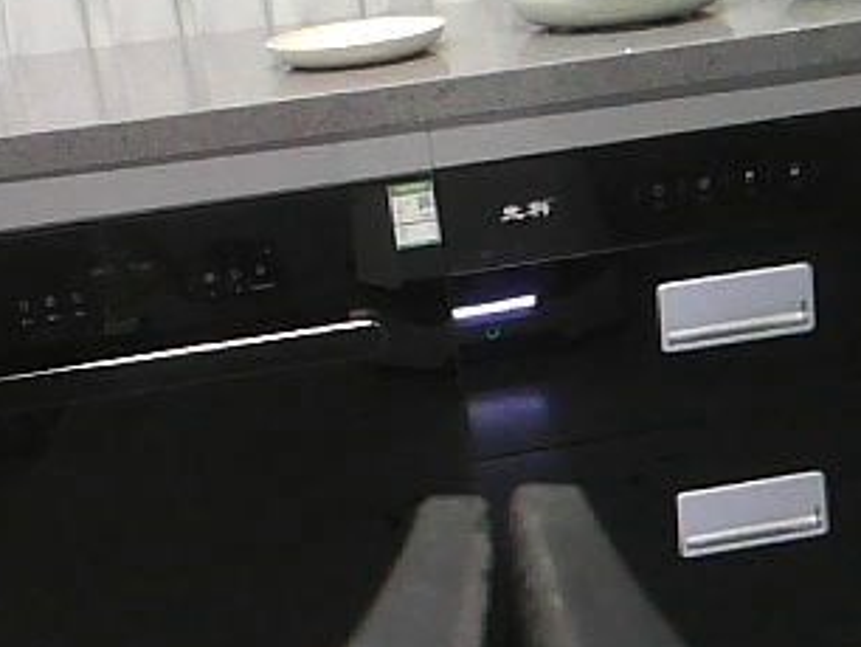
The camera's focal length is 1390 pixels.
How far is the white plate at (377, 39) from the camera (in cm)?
145.7
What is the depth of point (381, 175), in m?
1.358
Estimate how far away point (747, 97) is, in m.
1.384
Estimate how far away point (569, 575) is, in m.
0.099
